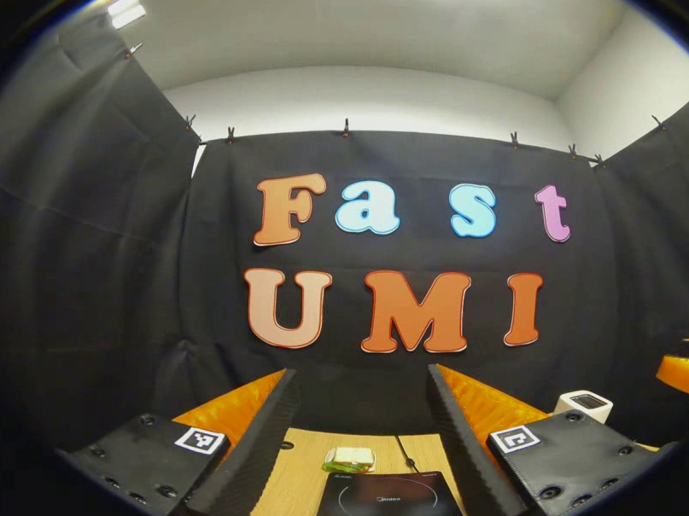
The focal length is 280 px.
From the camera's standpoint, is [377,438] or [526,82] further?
[526,82]

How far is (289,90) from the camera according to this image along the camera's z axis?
2228mm

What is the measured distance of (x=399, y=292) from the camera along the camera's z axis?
86.2cm

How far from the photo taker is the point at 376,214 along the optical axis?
97.2 cm

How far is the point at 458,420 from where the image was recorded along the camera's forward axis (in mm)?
81

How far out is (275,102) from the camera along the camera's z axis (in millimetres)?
2203

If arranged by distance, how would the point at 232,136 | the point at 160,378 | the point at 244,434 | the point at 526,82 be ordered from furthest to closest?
the point at 526,82 → the point at 232,136 → the point at 160,378 → the point at 244,434

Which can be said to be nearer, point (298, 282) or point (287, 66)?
point (298, 282)

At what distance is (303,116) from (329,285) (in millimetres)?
2035

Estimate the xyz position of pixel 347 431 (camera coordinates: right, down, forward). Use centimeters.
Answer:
(0.4, 68.5, 76.4)

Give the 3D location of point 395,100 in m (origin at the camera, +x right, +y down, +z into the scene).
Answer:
(0.469, -1.686, 2.138)

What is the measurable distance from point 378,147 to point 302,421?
4.202ft

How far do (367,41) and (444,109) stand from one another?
3.718ft

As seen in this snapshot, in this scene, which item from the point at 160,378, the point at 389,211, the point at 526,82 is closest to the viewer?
the point at 160,378

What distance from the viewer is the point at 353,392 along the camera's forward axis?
79.7cm

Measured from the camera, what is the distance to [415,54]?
1958 mm

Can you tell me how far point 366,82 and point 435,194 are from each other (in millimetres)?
2129

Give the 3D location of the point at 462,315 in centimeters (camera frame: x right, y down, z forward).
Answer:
(38.4, 22.0, 81.9)

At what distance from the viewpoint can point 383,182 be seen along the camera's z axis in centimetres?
102.5

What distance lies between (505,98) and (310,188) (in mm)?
2692

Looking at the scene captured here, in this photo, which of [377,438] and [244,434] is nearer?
[244,434]

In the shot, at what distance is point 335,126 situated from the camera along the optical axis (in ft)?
3.929

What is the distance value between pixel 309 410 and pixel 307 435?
107 mm
